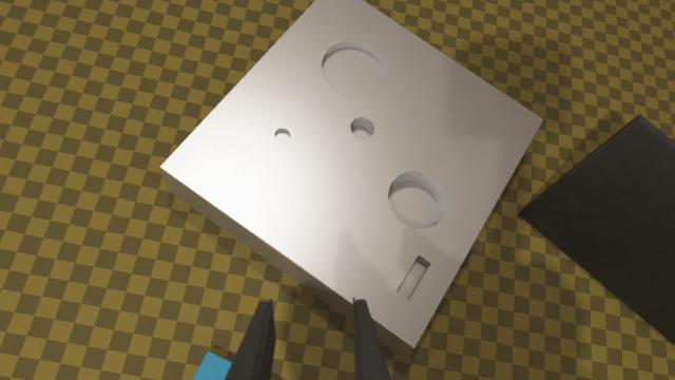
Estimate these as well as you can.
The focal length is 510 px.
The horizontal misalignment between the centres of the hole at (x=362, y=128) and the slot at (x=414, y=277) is 9.7 centimetres.
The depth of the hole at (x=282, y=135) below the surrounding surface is 0.4 centimetres.
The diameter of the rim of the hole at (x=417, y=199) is 3.7 centimetres.
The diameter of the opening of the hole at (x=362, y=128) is 1.5 centimetres.
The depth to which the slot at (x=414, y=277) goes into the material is 0.7 centimetres.
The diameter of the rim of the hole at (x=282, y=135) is 1.0 centimetres.
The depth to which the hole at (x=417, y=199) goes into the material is 1.6 centimetres.
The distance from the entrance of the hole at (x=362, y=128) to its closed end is 1.1 centimetres.
